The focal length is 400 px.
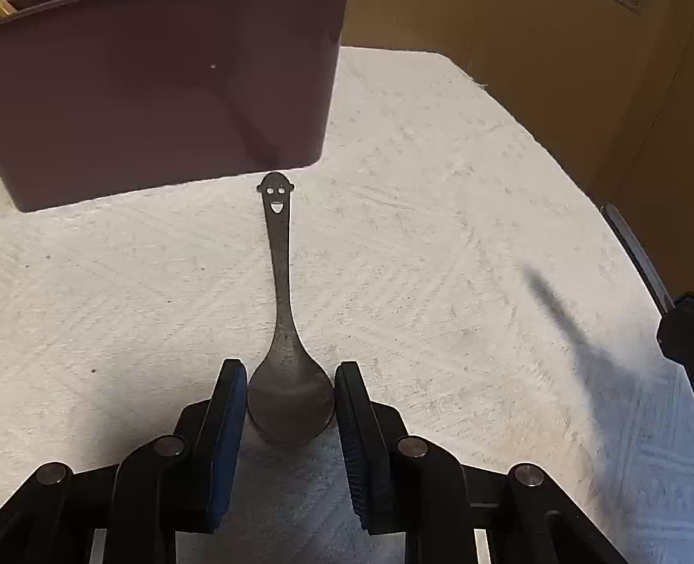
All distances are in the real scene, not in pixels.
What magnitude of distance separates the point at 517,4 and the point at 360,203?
1.250 feet

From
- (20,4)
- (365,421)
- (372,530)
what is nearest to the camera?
(372,530)

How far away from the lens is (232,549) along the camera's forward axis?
94mm

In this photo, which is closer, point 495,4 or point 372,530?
point 372,530

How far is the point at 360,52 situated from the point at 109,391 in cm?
35.2

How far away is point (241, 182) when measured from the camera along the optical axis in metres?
0.19

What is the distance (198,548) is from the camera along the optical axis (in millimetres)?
92

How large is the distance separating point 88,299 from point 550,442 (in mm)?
192

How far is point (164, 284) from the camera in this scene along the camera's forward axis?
0.15 metres

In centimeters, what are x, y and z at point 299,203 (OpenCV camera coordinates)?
(-2.2, -3.8, 18.7)

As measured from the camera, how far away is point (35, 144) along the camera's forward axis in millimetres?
130

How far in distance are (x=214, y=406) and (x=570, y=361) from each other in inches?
5.82

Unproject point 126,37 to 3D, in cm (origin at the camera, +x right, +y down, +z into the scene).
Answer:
(-8.2, -9.6, 11.4)

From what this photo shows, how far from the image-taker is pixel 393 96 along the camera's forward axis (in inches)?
10.87

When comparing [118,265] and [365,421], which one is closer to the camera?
[365,421]

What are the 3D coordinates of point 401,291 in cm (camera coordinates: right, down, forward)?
(2.3, 0.4, 16.4)

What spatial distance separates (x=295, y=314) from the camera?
14.9cm

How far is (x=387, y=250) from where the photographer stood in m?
0.18

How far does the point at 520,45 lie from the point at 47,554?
1.845 feet

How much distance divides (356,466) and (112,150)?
0.543 ft

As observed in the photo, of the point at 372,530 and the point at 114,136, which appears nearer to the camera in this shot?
the point at 372,530

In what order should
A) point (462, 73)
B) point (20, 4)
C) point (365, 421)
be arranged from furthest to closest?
point (462, 73) > point (20, 4) > point (365, 421)

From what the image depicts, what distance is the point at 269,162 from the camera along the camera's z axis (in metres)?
0.19
